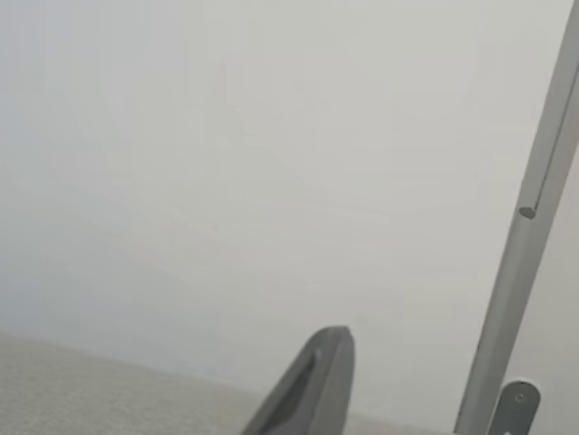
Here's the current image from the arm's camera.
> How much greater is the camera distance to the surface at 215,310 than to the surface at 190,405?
226 millimeters.
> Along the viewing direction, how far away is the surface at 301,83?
552 millimeters.
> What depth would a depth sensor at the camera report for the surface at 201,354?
692 millimeters.
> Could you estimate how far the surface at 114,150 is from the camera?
626 millimeters.
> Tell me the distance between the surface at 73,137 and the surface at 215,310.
194 millimeters.
